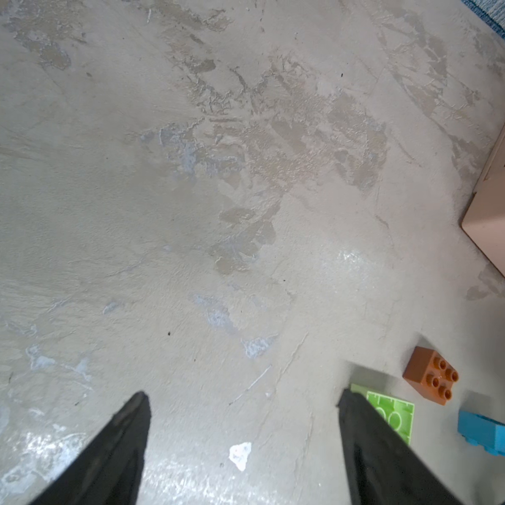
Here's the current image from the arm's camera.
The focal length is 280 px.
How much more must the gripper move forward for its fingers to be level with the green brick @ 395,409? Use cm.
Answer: 8cm
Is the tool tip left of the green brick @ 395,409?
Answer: yes
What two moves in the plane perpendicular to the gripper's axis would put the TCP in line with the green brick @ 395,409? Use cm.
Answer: 11cm to the right, then 12cm down
